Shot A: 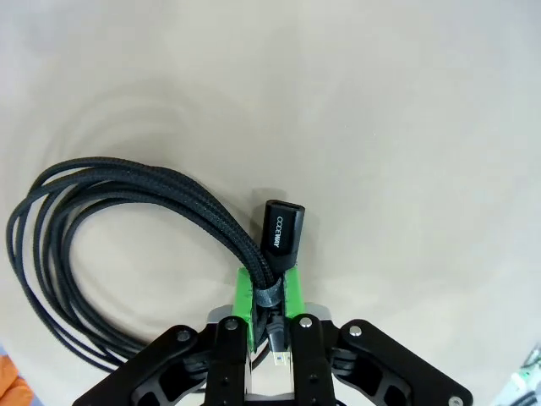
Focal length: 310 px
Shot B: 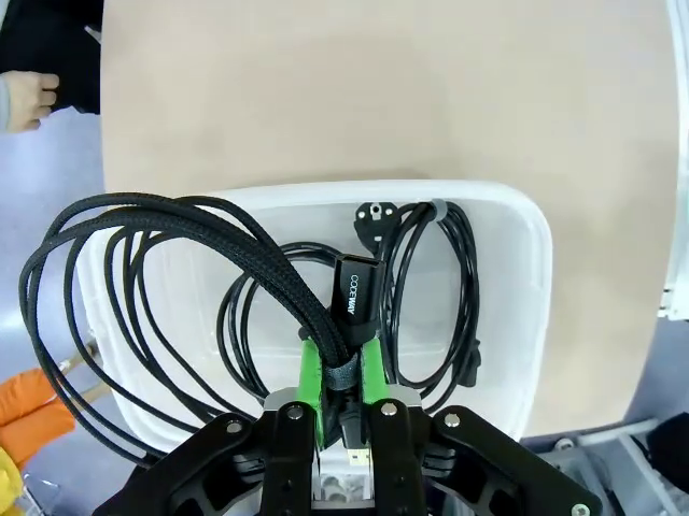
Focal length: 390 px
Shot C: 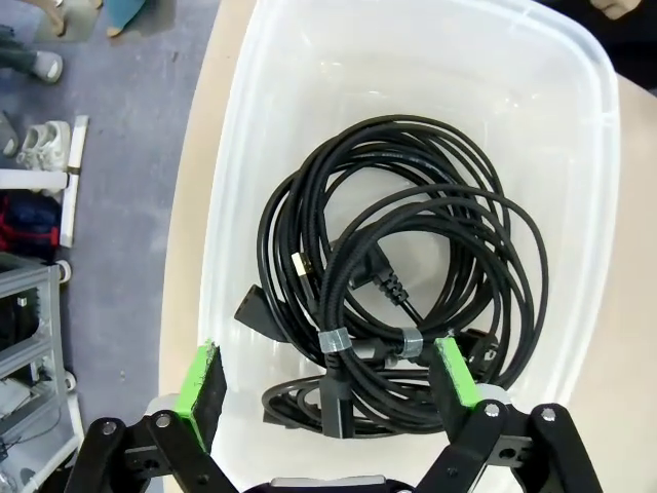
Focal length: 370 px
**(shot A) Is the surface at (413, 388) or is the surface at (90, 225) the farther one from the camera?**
the surface at (90, 225)

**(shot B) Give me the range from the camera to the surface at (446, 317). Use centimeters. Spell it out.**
thirty-five centimetres

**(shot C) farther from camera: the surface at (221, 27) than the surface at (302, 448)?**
no

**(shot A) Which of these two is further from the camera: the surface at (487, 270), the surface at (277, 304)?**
the surface at (487, 270)

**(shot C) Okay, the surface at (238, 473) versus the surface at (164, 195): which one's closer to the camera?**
the surface at (238, 473)

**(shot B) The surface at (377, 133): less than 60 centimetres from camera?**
yes

